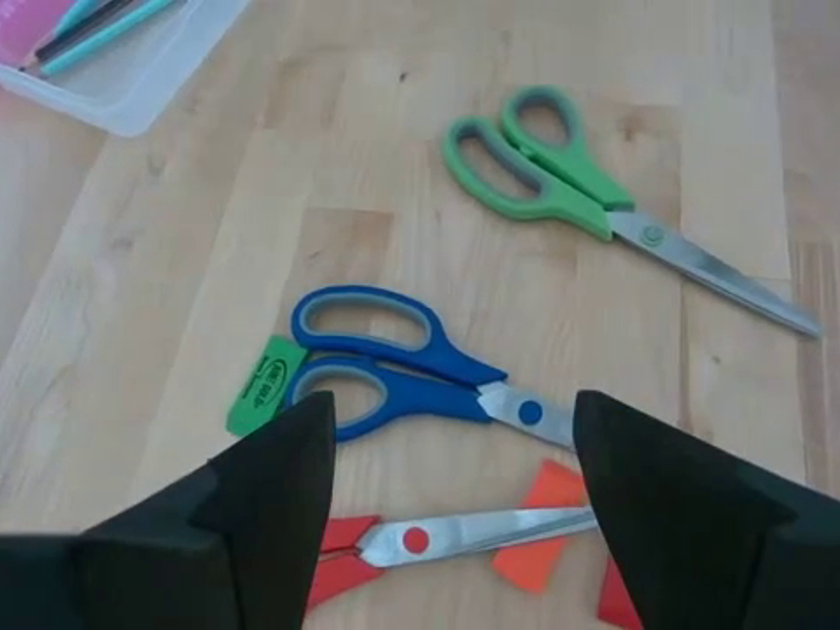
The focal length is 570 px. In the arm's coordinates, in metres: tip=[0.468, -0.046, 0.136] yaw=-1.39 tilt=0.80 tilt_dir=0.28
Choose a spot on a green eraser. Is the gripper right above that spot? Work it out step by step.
Green eraser: pixel (265, 389)
Spot straight below the gripper: (468, 508)
Gap right in the picture ≈ -0.089 m
Gap up in the picture ≈ 0.053 m
Picture right, in the arm's axes = (cos(yaw), sin(yaw)) = (cos(-1.39), sin(-1.39)) = (0.180, -0.984)
Picture up, in the arm's axes = (-sin(yaw), cos(yaw)) = (0.984, 0.180)
Move = gap right × picture right + gap up × picture up = -0.089 × (0.180, -0.984) + 0.053 × (0.984, 0.180) = (0.036, 0.097) m
Target = tip + move = (0.468, -0.046) + (0.036, 0.097) = (0.504, 0.051) m
Length of the move = √(0.036² + 0.097²) = 0.103 m
Lined up (within 0.02 m)? 0.103 ≥ 0.02, so no
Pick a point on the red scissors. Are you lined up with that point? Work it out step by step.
Red scissors: pixel (438, 532)
Spot straight below the gripper: (468, 508)
Gap right in the picture ≈ -0.012 m
Gap up in the picture ≈ -0.010 m
Picture right, in the arm's axes = (cos(yaw), sin(yaw)) = (cos(-1.39), sin(-1.39)) = (0.180, -0.984)
Picture up, in the arm's axes = (-sin(yaw), cos(yaw)) = (0.984, 0.180)
Move = gap right × picture right + gap up × picture up = -0.012 × (0.180, -0.984) + (-0.010) × (0.984, 0.180) = (-0.012, 0.010) m
Target = tip + move = (0.468, -0.046) + (-0.012, 0.010) = (0.456, -0.036) m
Length of the move = √((-0.012)² + 0.010²) = 0.016 m
Lined up (within 0.02 m)? 0.016 < 0.02, so yes
